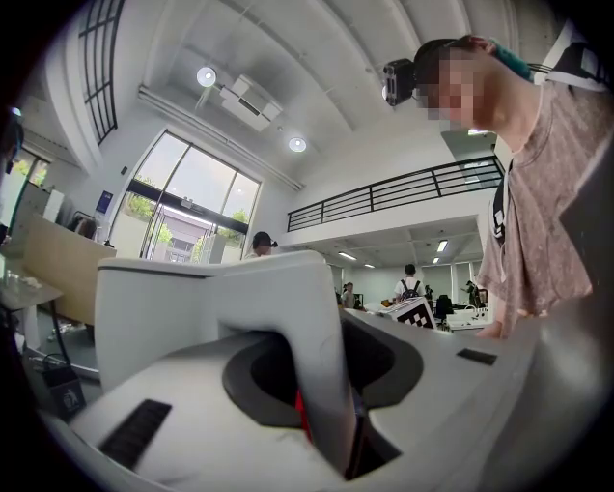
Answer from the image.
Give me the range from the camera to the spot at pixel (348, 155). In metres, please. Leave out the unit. 3.39
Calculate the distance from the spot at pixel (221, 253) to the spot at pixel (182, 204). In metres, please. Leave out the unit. 1.62
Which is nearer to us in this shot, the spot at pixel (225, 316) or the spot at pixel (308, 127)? spot at pixel (225, 316)
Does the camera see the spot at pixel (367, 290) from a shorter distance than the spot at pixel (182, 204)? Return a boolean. False
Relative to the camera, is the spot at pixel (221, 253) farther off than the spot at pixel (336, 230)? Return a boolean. False
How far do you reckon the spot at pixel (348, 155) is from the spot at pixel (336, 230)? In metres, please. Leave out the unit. 2.10
